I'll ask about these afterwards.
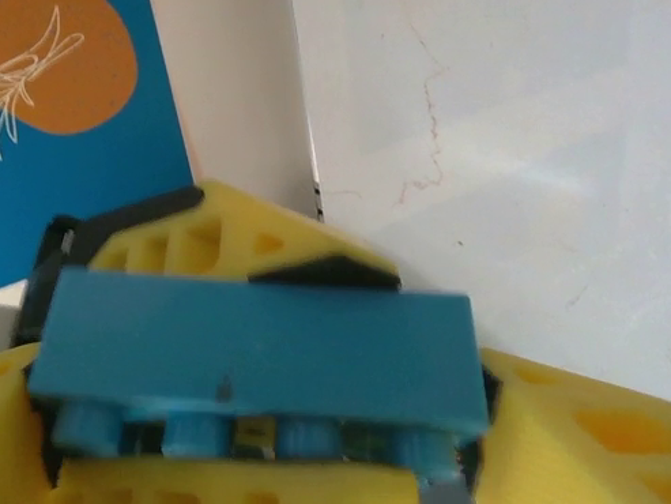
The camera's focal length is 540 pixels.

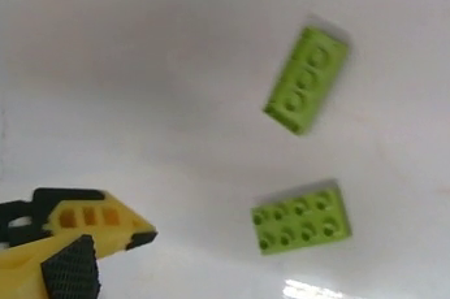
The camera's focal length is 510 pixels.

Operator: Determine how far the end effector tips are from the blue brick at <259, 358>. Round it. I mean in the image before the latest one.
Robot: The blue brick at <259, 358> is 1 in away.
